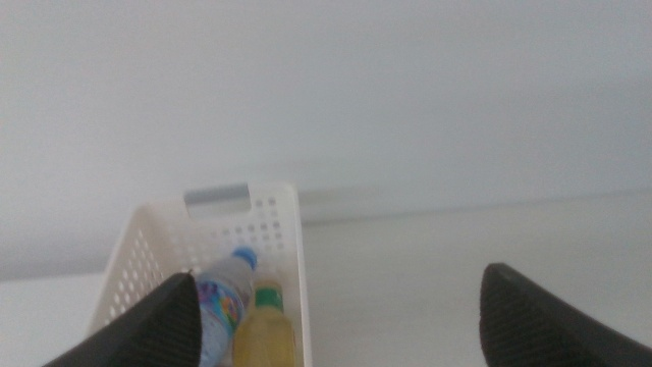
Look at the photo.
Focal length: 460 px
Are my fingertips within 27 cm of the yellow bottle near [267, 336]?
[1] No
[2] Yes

[1] No

